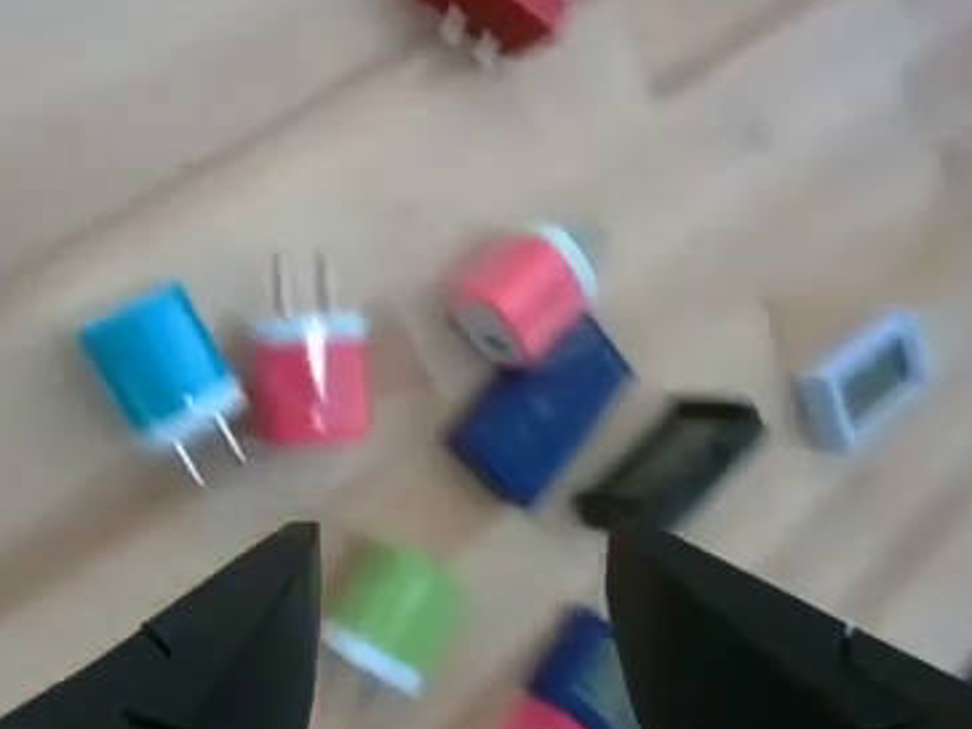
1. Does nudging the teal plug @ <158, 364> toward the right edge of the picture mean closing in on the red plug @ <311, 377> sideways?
yes
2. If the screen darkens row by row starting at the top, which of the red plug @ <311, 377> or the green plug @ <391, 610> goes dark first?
the red plug
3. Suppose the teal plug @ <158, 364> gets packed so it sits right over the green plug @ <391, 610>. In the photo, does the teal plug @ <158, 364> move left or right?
right
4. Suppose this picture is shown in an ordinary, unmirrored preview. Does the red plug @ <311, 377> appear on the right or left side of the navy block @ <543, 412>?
left
